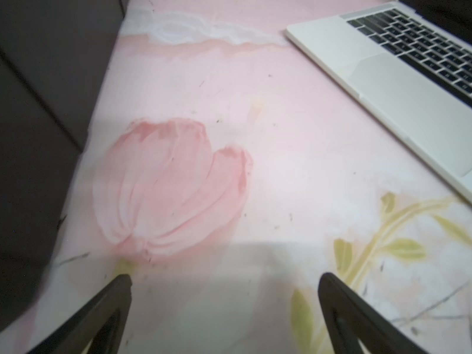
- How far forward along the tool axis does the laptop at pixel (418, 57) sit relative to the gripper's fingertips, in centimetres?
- About 20.9 cm
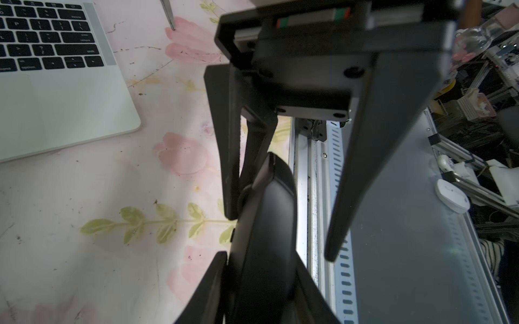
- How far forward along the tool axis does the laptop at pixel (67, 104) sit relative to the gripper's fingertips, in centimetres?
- About 14.9 cm
